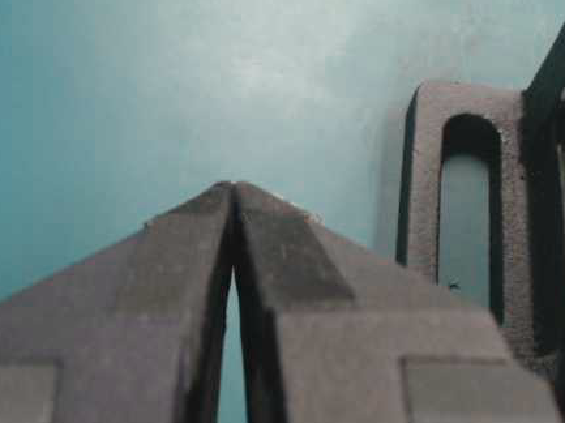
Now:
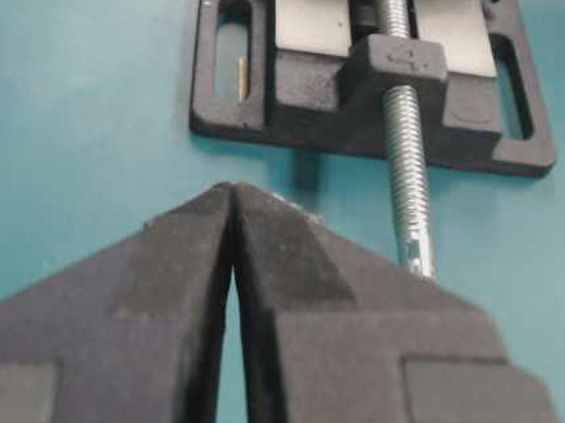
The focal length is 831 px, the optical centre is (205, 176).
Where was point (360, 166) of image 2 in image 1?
out of view
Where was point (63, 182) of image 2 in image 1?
out of view
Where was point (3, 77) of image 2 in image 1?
out of view
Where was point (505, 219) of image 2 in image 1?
out of view
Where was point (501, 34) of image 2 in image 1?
out of view
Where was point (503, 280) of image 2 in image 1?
out of view
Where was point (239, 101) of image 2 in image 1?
out of view
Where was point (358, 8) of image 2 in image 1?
out of view
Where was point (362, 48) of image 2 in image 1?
out of view
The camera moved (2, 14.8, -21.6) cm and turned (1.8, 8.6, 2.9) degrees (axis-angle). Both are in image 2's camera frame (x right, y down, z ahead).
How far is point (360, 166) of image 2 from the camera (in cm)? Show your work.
In image 1: out of view, so can't triangulate
Depth ≈ 36.3 cm
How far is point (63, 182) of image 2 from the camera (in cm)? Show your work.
In image 1: out of view, so can't triangulate
Depth ≈ 33.5 cm
